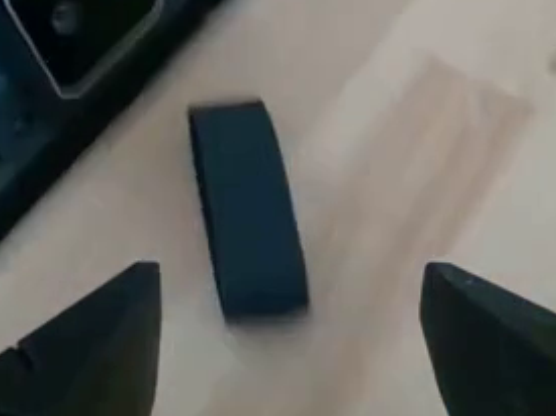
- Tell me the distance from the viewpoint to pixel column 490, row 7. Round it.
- approx. 0.20 m
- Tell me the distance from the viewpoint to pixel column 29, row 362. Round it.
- approx. 0.07 m
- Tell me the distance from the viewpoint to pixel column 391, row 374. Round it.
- approx. 0.15 m
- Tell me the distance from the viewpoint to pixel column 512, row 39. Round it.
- approx. 0.19 m
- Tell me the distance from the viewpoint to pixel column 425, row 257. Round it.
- approx. 0.16 m
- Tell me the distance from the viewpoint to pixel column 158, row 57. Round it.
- approx. 0.19 m
